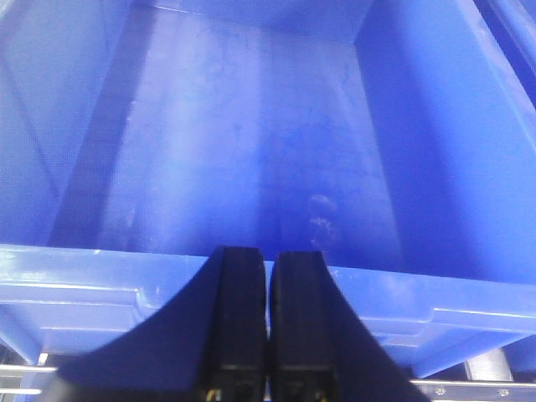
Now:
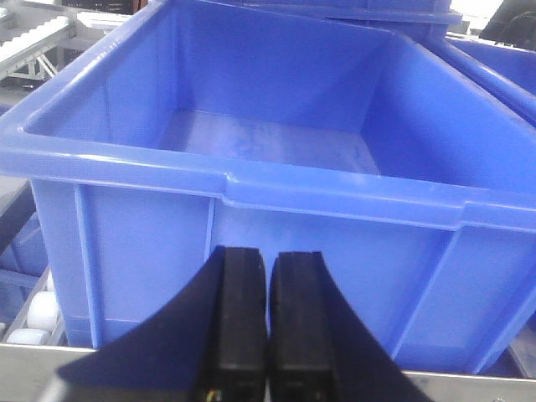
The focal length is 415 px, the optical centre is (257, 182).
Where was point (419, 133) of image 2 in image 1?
[416, 80]
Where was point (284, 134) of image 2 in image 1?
[263, 46]
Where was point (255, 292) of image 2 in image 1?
on the gripper
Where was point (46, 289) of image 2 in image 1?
out of view
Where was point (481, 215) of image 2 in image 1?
[451, 319]
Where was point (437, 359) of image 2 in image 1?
hidden
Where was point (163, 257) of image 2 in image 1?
[84, 314]
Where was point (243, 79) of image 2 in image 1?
out of view
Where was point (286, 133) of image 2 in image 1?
[266, 44]
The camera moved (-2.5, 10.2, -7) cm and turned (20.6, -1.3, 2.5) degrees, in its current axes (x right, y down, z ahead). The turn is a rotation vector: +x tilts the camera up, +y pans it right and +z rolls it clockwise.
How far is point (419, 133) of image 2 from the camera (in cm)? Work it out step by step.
Match in image 1: (416, 80)
Lens distortion: small
With the camera's turn undone = (416, 80) rotated by (-20.6, 1.3, -2.5) degrees = (422, 224)
Shift in y = 224 - 133 = 91 px
Pixels from centre = 224 - 182 = 42 px
Depth = (focal length · move down - pixels from centre · move ahead) / shift = (415 · 10.2 - 42 · (-7)) / 91 = (4233 - (-294)) / 91 = 4527 / 91 = 49.7 cm
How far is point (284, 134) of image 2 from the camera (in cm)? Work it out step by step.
Match in image 1: (263, 46)
Lens distortion: small
With the camera's turn undone = (263, 46) rotated by (-20.6, 1.3, -2.5) degrees = (270, 199)
Shift in y = 199 - 134 = 65 px
Pixels from centre = 199 - 182 = 17 px
Depth = (focal length · move down - pixels from centre · move ahead) / shift = (415 · 10.2 - 17 · (-7)) / 65 = (4233 - (-119)) / 65 = 4352 / 65 = 67.0 cm
